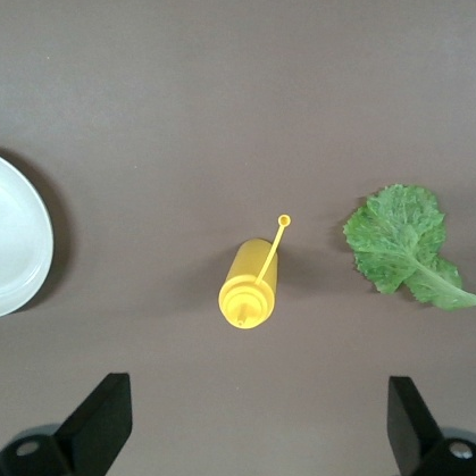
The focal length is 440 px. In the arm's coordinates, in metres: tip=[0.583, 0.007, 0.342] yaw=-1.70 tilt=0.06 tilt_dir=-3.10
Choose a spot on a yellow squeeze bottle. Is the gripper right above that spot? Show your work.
Yellow squeeze bottle: at (250, 286)
Going straight down, the gripper lands at: (274, 252)
Gap right in the picture: about -0.020 m
Gap up in the picture: about -0.025 m
Picture right, in the arm's axes = (cos(yaw), sin(yaw)) = (cos(-1.70), sin(-1.70)) = (-0.129, -0.992)
Picture up, in the arm's axes = (-sin(yaw), cos(yaw)) = (0.992, -0.129)
Move = gap right * picture right + gap up * picture up = -0.020 * (-0.129, -0.992) + (-0.025) * (0.992, -0.129) = (-0.022, 0.023) m
Goal = tip + move = (0.583, 0.007) + (-0.022, 0.023) = (0.561, 0.030) m
Distance to move = sqrt((-0.022)^2 + 0.023^2) = 0.032 m
Lined up (within 0.02 m)? 0.032 >= 0.02, so no
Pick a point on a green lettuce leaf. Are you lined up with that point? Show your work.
Green lettuce leaf: at (394, 233)
Going straight down, the gripper lands at: (274, 252)
Gap right in the picture: about 0.131 m
Gap up in the picture: about -0.006 m (measured parallel to the ground, though from here the point appears above the landing spot)
Picture right, in the arm's axes = (cos(yaw), sin(yaw)) = (cos(-1.70), sin(-1.70)) = (-0.129, -0.992)
Picture up, in the arm's axes = (-sin(yaw), cos(yaw)) = (0.992, -0.129)
Move = gap right * picture right + gap up * picture up = 0.131 * (-0.129, -0.992) + (-0.006) * (0.992, -0.129) = (-0.023, -0.129) m
Goal = tip + move = (0.583, 0.007) + (-0.023, -0.129) = (0.560, -0.122) m
Distance to move = sqrt((-0.023)^2 + (-0.129)^2) = 0.131 m
Lined up (within 0.02 m)? 0.131 >= 0.02, so no
